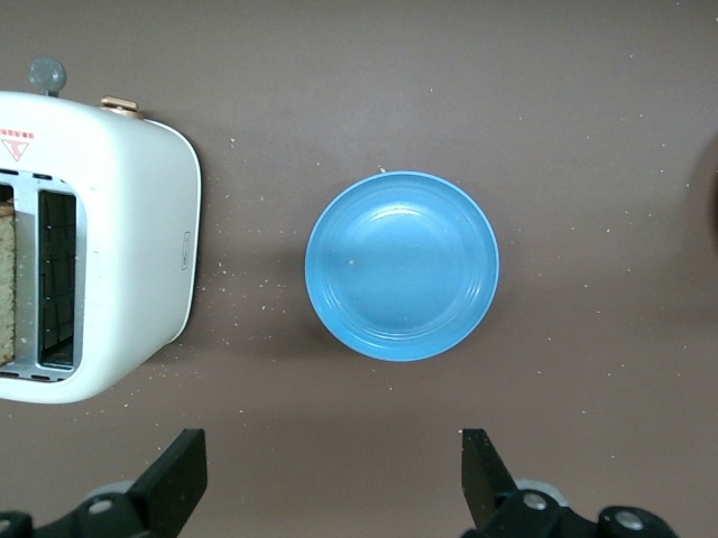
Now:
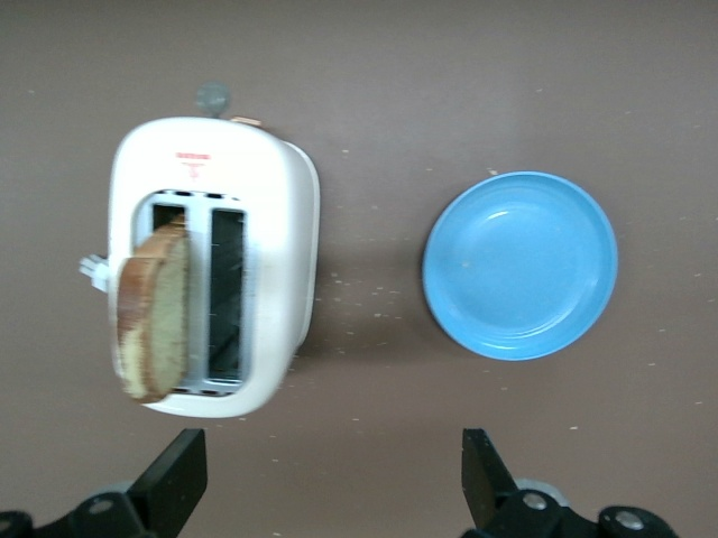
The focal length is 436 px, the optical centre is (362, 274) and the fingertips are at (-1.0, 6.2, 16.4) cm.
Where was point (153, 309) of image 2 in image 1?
out of view
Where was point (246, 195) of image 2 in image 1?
[74, 178]
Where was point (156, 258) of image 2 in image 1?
out of view
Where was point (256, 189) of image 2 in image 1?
[85, 173]
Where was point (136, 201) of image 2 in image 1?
out of view
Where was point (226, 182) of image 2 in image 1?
[52, 162]
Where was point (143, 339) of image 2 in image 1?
out of view
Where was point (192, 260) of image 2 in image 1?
[19, 241]
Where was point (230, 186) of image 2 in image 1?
[56, 167]
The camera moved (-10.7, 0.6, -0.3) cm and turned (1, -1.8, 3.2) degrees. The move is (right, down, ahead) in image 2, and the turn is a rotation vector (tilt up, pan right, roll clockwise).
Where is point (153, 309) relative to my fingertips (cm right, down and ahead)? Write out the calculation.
Same point in image 1: out of view, so can't triangulate
Estimated depth ≈ 25.4 cm
Right of the camera = (x − centre x) × depth ÷ focal length = (153 − 362) × 25.4 ÷ 436 = -12.2 cm
Down from the camera = (y − centre y) × depth ÷ focal length = (309 − 274) × 25.4 ÷ 436 = 2.0 cm
Offset = (right, down, depth) − fingertips = (-12.2, 2.0, 25.4) − (-1.0, 6.2, 16.4) = (-11.2, -4.2, 9.0) cm
Between the fingers? no
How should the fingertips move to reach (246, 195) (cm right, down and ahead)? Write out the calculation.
Same point in image 1: (74, 178)
Lens distortion: small
With the camera's turn undone = (74, 178) rotated by (-1, 1.8, -3.2) degrees = (90, 203)
Parallax in x = 90 − 246 = -156 px
Pixels from centre = 90 − 362 = -272 px
Depth = (focal length × move right − pixels from centre × move ahead) ÷ parallax = (436 × (-10.7) − (-272) × (-0.3)) ÷ (-156) = (-4665.2 − 81.6) ÷ (-156) = -4746.8 ÷ (-156) = 30.4 cm
Right of the camera = (x − centre x) × depth ÷ focal length = (246 − 362) × 30.4 ÷ 436 = -8.1 cm
Down from the camera = (y − centre y) × depth ÷ focal length = (195 − 274) × 30.4 ÷ 436 = -5.5 cm
Offset = (right, down, depth) − fingertips = (-8.1, -5.5, 30.4) − (-1.0, 6.2, 16.4) = (-7.1, -11.7, 14.0) cm
Between the fingers? no
